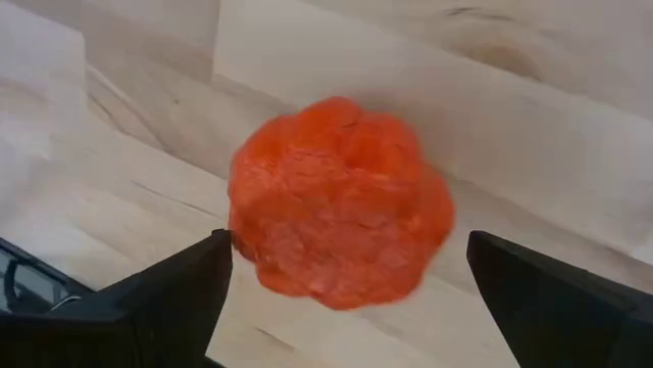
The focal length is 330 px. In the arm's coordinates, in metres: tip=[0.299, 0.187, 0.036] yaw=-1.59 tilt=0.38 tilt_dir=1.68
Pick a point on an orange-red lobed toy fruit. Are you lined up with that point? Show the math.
Orange-red lobed toy fruit: pixel (342, 214)
Where the gripper would land: (354, 243)
Offset right in the picture ~ -0.002 m
Offset up in the picture ~ 0.014 m
Picture right, in the arm's axes = (cos(yaw), sin(yaw)) = (cos(-1.59), sin(-1.59)) = (-0.019, -1.000)
Picture up, in the arm's axes = (-sin(yaw), cos(yaw)) = (1.000, -0.019)
Move = offset right * picture right + offset up * picture up = -0.002 * (-0.019, -1.000) + 0.014 * (1.000, -0.019) = (0.014, 0.002) m
Target = tip + move = (0.299, 0.187) + (0.014, 0.002) = (0.313, 0.189) m
Length of the move = sqrt(0.014**2 + 0.002**2) = 0.014 m
Lined up (within 0.02 m)? 0.014 < 0.02, so yes
